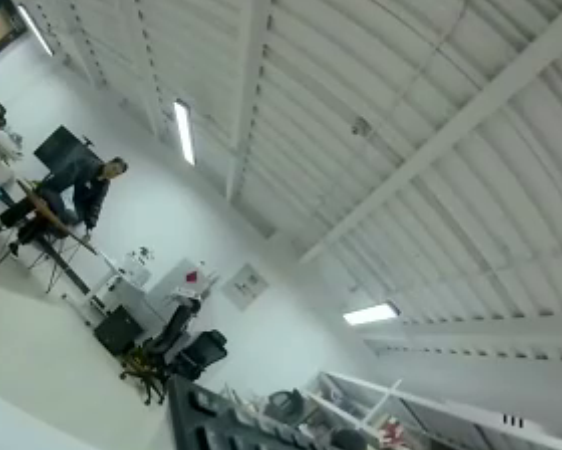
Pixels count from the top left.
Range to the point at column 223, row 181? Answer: Roughly 4.82 metres
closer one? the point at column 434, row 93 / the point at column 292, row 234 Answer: The point at column 434, row 93
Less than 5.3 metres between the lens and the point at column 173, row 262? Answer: Yes
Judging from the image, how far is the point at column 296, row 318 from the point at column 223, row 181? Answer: Roughly 2.34 metres
